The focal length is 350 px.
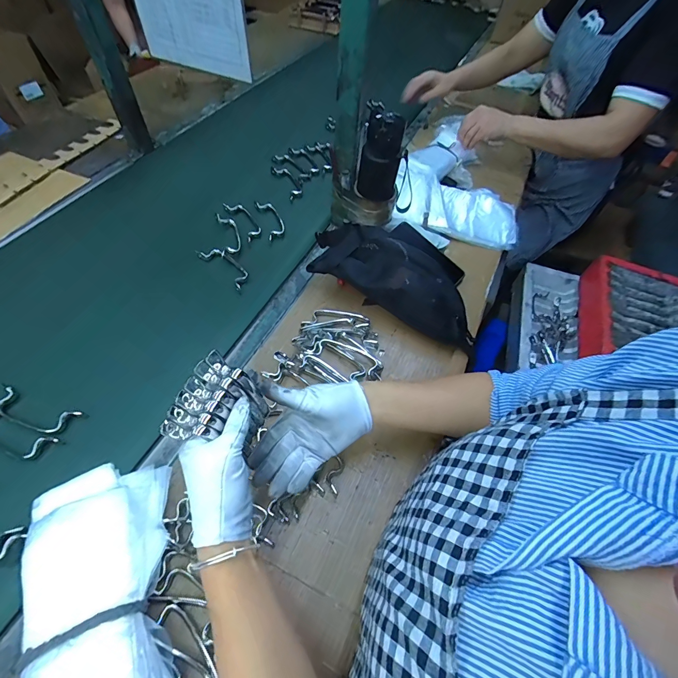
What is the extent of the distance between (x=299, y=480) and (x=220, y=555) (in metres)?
0.105

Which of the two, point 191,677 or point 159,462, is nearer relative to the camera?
point 191,677

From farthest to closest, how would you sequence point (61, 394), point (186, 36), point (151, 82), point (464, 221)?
point (151, 82) > point (61, 394) > point (464, 221) > point (186, 36)

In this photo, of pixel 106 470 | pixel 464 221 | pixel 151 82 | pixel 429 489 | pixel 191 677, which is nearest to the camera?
pixel 429 489

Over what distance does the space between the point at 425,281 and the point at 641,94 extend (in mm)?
688

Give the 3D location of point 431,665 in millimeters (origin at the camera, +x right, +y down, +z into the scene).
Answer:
(53, 186, 198)

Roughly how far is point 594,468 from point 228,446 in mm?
288

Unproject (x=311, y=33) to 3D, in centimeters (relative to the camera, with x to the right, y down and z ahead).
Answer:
(-10.8, -121.3, 138.3)

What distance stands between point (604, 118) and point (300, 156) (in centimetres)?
69.6

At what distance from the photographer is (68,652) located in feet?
1.000

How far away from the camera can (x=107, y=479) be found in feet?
1.413

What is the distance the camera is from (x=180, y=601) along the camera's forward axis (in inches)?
15.02

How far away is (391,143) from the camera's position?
552 millimetres

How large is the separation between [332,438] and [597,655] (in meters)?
0.287

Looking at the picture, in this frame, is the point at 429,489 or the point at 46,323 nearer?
the point at 429,489

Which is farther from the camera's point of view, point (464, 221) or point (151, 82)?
point (151, 82)

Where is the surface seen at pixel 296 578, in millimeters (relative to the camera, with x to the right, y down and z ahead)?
(-49, 278, 405)

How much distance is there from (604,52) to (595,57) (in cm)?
3.0

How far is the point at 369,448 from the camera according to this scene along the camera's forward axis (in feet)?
1.628

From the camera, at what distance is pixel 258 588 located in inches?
12.23

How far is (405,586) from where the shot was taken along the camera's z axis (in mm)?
252

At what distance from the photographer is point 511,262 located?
1058 millimetres

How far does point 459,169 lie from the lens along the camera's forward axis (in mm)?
859
